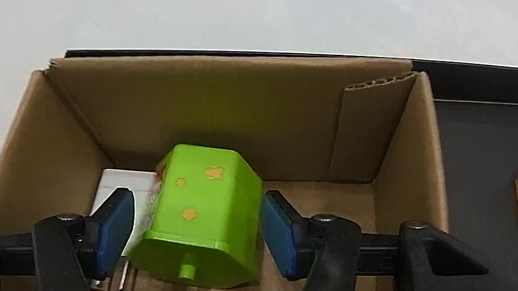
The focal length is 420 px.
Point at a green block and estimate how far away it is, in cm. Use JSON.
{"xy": [201, 235], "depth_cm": 16.1}
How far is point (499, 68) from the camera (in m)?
0.203
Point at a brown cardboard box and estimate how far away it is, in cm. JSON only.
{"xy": [342, 135], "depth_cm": 17.4}
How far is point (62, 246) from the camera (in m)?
0.082
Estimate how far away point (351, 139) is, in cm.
17.6
